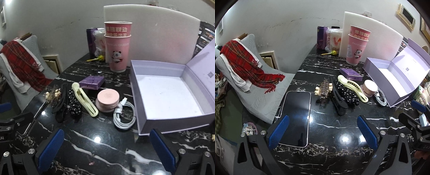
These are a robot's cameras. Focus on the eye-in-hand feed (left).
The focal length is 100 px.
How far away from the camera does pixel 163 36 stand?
0.285 meters

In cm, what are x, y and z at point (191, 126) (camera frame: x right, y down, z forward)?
(20.4, 8.9, 17.8)

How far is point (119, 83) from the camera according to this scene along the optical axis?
329mm

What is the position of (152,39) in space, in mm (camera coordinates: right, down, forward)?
(155, -168, 308)

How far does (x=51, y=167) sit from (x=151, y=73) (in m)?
0.396

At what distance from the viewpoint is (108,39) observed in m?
0.301

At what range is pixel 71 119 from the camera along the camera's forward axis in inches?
9.13

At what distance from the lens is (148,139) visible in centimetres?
18.1

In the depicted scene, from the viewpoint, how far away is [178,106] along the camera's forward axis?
0.774 ft

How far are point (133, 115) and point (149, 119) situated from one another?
7.1 cm

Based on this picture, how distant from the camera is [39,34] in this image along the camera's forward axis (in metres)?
0.792

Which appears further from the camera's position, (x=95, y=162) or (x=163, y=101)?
(x=163, y=101)

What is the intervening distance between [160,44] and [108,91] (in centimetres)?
24.9

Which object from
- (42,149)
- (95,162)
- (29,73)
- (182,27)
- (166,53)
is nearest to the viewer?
(42,149)

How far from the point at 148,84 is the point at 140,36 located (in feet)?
0.557

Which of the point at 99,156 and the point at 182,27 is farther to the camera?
the point at 182,27

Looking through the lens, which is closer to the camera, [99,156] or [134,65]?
[99,156]

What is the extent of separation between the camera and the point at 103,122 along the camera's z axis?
22.2 cm

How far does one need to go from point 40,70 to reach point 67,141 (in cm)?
81.6

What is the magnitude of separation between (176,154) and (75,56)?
87.0 centimetres

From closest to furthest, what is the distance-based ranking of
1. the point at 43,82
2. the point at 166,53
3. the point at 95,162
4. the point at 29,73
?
the point at 95,162 → the point at 166,53 → the point at 29,73 → the point at 43,82

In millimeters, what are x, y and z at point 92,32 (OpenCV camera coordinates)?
(-68, -261, 442)

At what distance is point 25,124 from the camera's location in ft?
0.394
